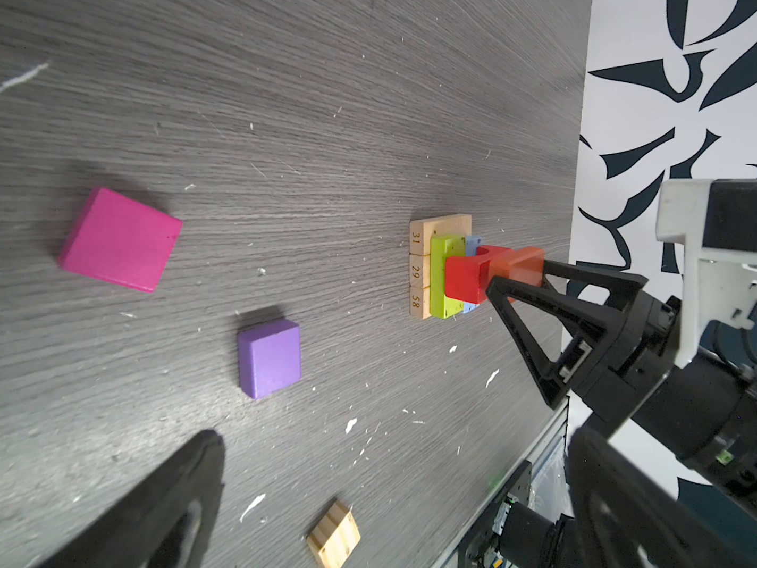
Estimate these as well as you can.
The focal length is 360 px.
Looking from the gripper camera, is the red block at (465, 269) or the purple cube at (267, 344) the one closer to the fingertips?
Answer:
purple cube
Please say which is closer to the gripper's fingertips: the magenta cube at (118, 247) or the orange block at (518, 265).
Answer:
magenta cube
